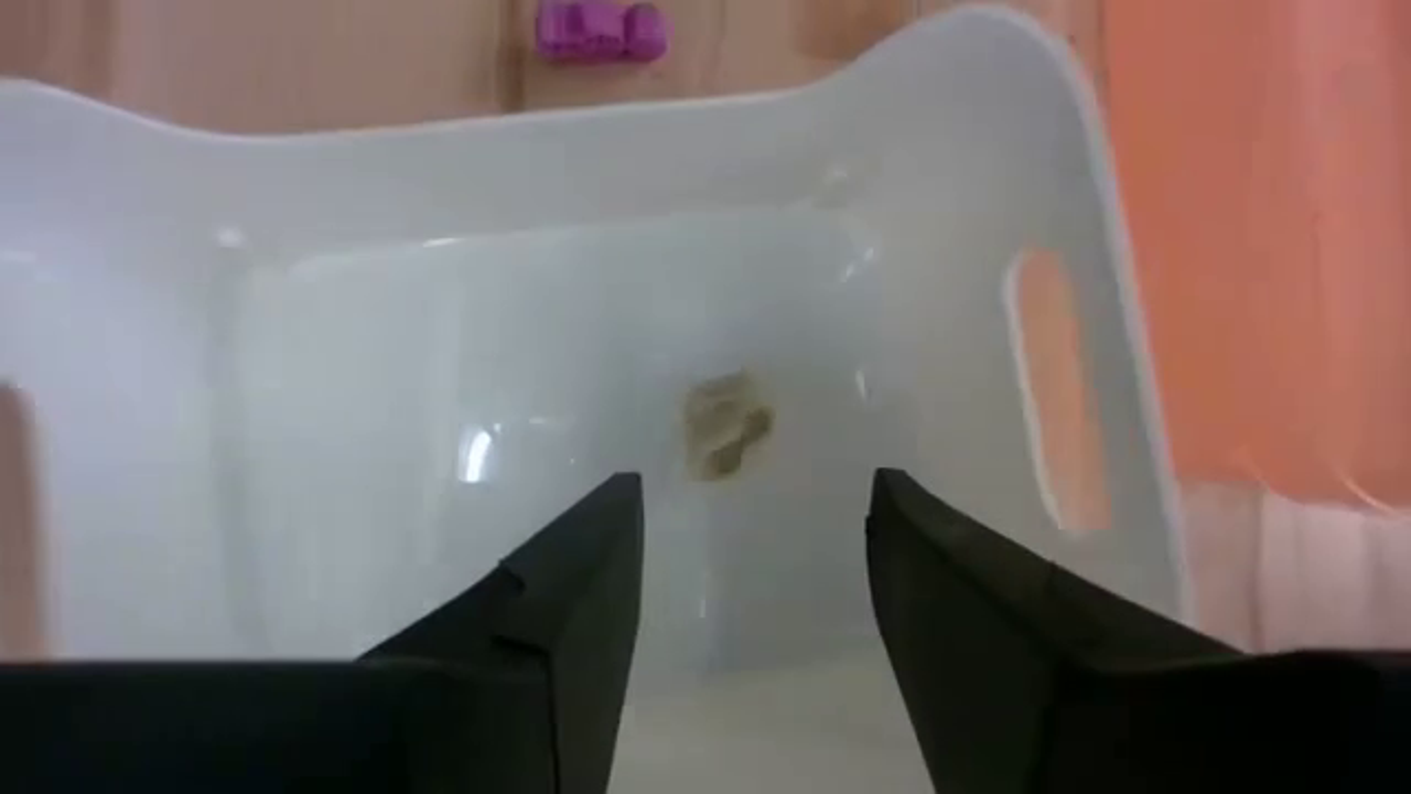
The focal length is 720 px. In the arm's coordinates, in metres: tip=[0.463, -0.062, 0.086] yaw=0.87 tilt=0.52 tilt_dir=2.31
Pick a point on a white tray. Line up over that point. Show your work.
White tray: at (287, 398)
Going straight down, the gripper lands at: (719, 517)
Offset right in the image ≈ -0.108 m
Offset up in the image ≈ 0.029 m
Image right, in the arm's axes = (cos(yaw), sin(yaw)) = (cos(0.87), sin(0.87)) = (0.645, 0.764)
Image up, in the arm's axes = (-sin(yaw), cos(yaw)) = (-0.764, 0.645)
Move = offset right × image right + offset up × image up = -0.108 × (0.645, 0.764) + 0.029 × (-0.764, 0.645) = (-0.092, -0.064) m
New position = tip + move = (0.463, -0.062) + (-0.092, -0.064) = (0.371, -0.126) m
Distance to move = √((-0.092)² + (-0.064)²) = 0.112 m
Lined up already (within 0.02 m)? 0.112 ≥ 0.02, so no
